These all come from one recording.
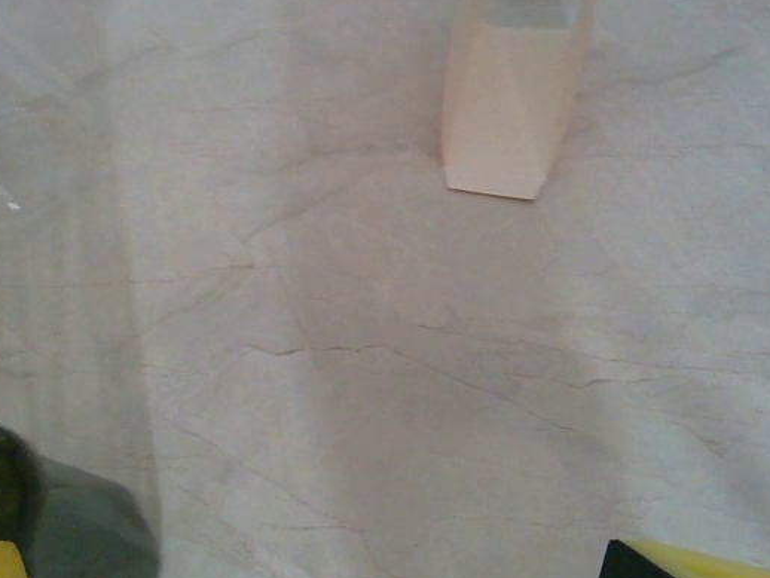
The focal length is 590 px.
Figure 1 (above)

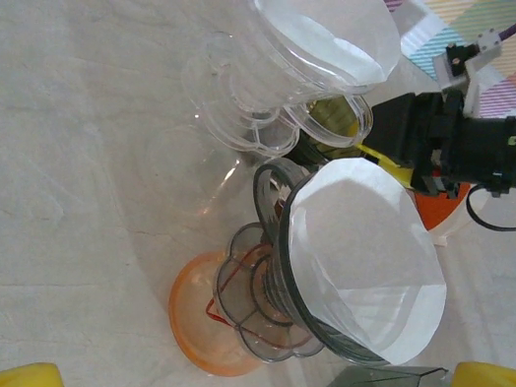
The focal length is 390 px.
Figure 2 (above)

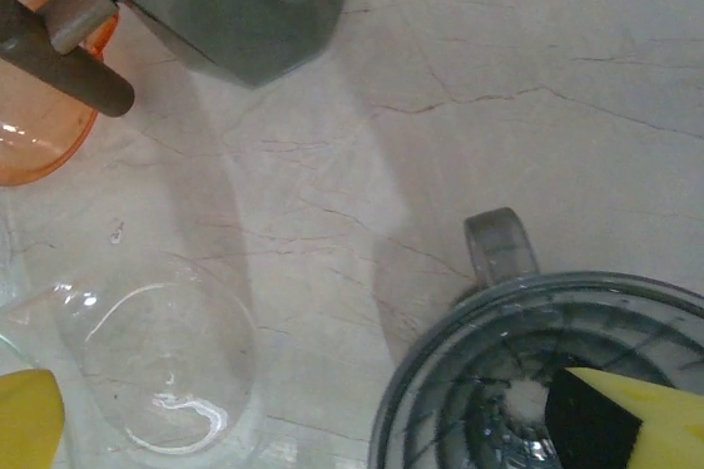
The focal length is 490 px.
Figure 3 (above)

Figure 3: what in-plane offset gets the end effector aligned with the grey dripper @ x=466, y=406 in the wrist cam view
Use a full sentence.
The gripper is lined up with the grey dripper @ x=466, y=406 once it moves 5.6 centimeters to the right and 6.1 centimeters down.

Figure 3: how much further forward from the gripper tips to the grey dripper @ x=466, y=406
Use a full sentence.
Ignoring sideways offset, the grey dripper @ x=466, y=406 is ahead of the fingertips along the tool axis by 5.1 centimeters.

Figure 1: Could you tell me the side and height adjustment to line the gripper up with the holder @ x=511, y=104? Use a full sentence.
Aligning the claw with the holder @ x=511, y=104 in the gripper's own frame takes 9.7 centimeters to the right and 5.6 centimeters up.

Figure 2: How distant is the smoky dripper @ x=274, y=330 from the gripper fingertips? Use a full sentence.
The Euclidean distance from the gripper fingertips to the smoky dripper @ x=274, y=330 is 15.6 centimeters.

